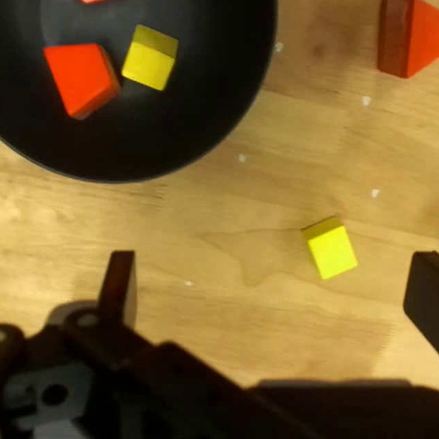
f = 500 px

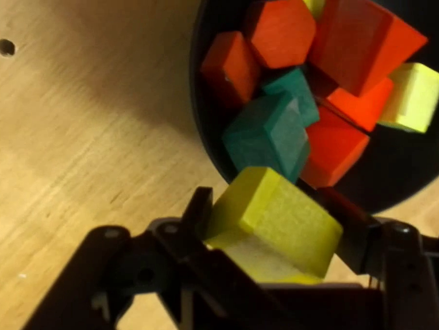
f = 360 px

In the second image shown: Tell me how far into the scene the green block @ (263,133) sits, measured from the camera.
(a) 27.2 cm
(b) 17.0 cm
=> b
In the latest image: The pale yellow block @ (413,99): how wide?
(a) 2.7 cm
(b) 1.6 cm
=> a
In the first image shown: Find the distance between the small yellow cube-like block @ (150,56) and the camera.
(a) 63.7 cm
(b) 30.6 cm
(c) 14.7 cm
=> b
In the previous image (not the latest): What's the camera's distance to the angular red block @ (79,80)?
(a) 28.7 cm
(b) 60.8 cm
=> a
